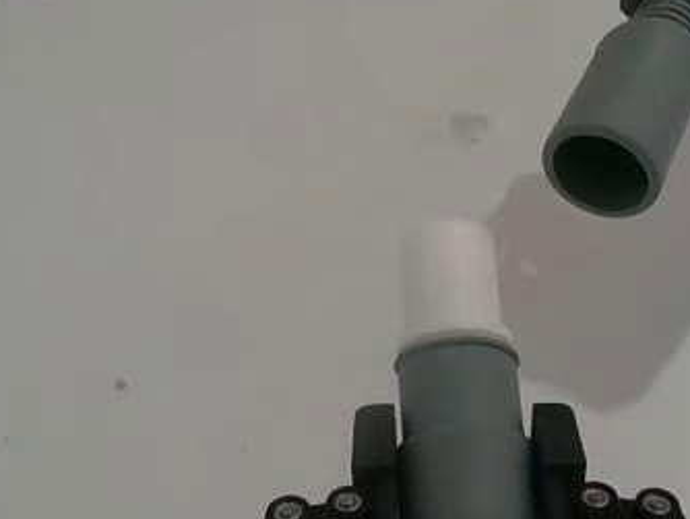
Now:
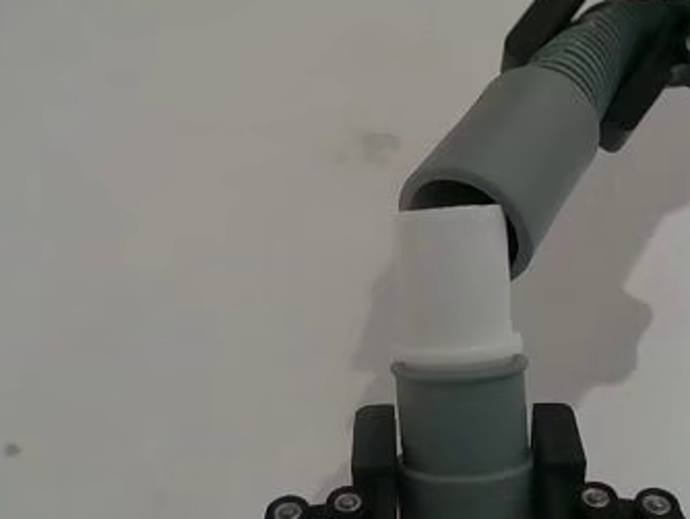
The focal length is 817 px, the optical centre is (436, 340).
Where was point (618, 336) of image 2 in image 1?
[683, 315]
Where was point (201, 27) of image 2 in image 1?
[308, 11]
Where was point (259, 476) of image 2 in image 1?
[337, 424]
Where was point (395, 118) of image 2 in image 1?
[484, 102]
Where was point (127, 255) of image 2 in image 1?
[230, 218]
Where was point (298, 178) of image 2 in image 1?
[390, 154]
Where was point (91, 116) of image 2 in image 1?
[205, 90]
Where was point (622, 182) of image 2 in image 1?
out of view
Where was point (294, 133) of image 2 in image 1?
[388, 112]
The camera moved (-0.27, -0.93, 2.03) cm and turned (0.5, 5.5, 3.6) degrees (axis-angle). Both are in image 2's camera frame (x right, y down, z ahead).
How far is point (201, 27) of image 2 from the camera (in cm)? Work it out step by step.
Same point in image 1: (308, 11)
Lens distortion: small
Corrected for the turn = (308, 11) rotated by (-0.5, -5.5, -3.6) degrees = (206, 24)
Parallax in x = 206 - 201 = 5 px, too small to triangulate
Depth by eye: about 37.6 cm
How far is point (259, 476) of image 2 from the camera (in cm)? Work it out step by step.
Same point in image 1: (337, 424)
Lens distortion: small
Corrected for the turn = (337, 424) rotated by (-0.5, -5.5, -3.6) degrees = (262, 441)
Parallax in y = 441 - 476 = -35 px
Pixels from centre = 441 - 340 = 101 px
Depth = (focal length * move down - pixels from centre * move ahead) / parallax = (817 * (-0.93) - 101 * 2.03) / (-35) = (-759.81 - 205.03) / (-35) = -964.84 / (-35) = 27.6 cm
